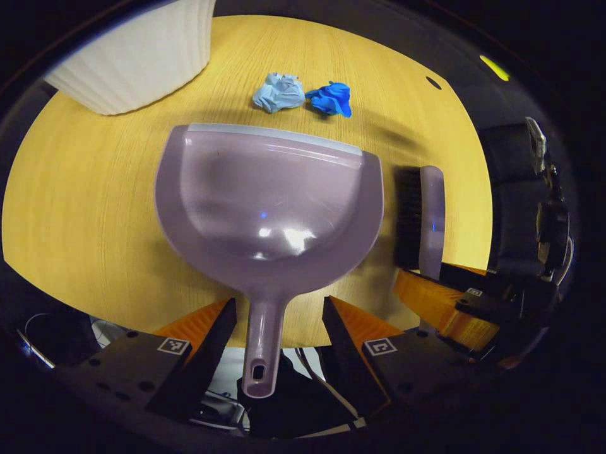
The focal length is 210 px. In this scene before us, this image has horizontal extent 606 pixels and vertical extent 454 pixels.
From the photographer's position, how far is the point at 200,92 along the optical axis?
0.146m

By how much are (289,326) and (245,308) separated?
0.053 metres

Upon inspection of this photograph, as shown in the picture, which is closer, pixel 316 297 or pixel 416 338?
pixel 416 338

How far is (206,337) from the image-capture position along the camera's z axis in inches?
3.25

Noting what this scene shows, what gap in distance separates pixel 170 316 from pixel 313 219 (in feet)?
0.576

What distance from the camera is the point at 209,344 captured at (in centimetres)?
8.2

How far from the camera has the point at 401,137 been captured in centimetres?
22.1

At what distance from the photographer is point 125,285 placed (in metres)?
0.131

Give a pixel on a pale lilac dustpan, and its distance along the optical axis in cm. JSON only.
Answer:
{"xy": [267, 202], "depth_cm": 16.1}

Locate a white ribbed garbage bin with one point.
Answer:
[138, 54]

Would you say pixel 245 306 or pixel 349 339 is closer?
pixel 349 339

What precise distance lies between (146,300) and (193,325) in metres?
0.098

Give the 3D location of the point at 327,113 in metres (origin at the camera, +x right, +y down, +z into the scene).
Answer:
(0.031, -0.143, 0.189)

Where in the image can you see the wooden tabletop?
[83, 209]

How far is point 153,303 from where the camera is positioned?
0.140m

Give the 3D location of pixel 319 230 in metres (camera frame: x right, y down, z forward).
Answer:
(0.015, 0.003, 0.171)

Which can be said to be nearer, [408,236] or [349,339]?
[349,339]

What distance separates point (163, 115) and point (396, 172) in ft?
0.891

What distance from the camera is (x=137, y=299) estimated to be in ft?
0.442

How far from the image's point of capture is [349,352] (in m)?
0.080
